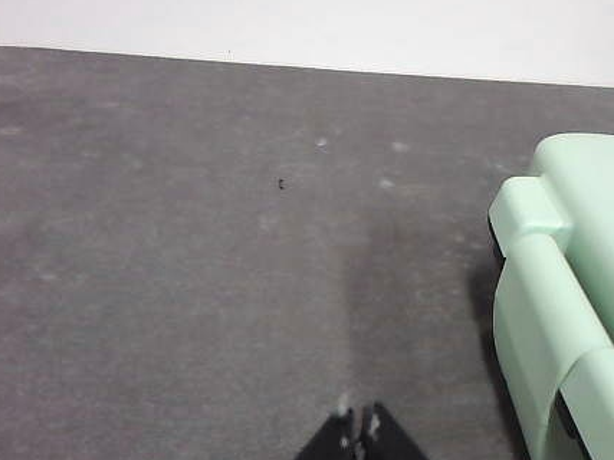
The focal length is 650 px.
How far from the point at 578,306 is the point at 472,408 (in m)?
0.076

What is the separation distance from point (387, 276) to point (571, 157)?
0.391ft

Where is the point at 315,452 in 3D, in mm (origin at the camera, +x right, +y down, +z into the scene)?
(1, 34, 98)

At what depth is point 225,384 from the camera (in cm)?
29.2

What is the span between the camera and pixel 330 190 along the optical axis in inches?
18.08

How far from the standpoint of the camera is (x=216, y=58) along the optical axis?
2.255 ft

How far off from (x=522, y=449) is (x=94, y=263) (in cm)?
24.4

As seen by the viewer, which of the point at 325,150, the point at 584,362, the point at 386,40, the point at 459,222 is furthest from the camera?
the point at 386,40

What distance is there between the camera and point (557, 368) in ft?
0.717

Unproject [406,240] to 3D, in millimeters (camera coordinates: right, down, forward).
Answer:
(62, 7, 404)

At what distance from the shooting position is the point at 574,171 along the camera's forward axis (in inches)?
11.60

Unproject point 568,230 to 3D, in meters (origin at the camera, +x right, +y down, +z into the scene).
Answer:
(0.111, 0.000, 0.271)

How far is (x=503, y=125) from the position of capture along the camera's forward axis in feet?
1.910

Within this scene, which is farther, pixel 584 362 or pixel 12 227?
pixel 12 227

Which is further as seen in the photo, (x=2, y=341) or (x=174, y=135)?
(x=174, y=135)

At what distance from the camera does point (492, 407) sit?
28.2 cm

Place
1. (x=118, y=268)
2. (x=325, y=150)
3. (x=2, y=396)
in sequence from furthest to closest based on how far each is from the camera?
1. (x=325, y=150)
2. (x=118, y=268)
3. (x=2, y=396)

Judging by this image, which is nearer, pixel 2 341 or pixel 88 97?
pixel 2 341

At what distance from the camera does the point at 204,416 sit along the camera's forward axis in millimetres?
276

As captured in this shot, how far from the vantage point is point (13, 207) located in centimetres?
41.9

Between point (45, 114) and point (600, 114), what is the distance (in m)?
0.497

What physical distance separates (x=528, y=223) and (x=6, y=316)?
0.250m

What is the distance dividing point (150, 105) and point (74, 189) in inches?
6.33
